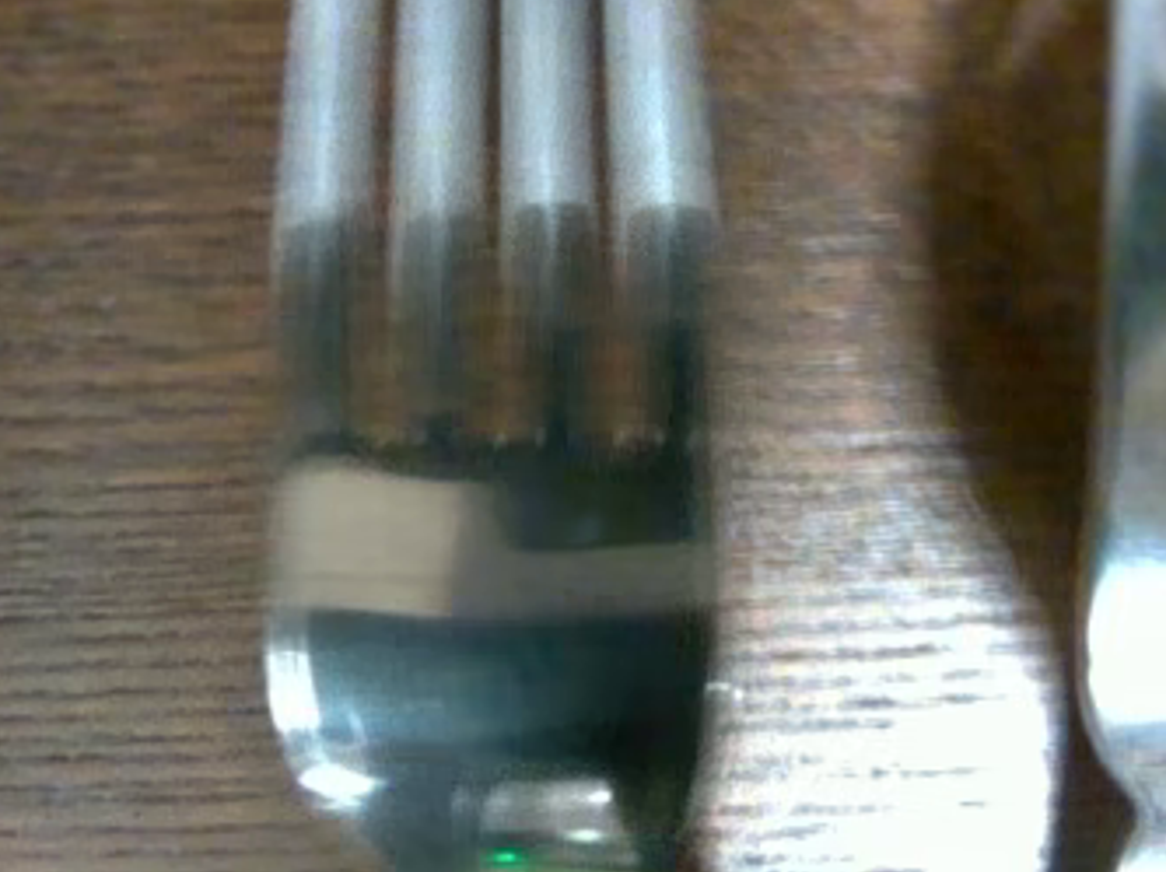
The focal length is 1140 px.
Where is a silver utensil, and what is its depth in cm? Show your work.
Pixel: (488, 565)
Endpoints: (275, 549), (709, 552)
Span in the image = √((709 - 275)² + (552 - 549)²) = 434 px
Real span ≈ 3.0 cm
Depth = focal length · real span / span in the image = 1140 · 3.0 / 434 = 7.9 cm
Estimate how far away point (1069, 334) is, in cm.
7.4
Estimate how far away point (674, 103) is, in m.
0.07
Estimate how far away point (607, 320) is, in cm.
7.2
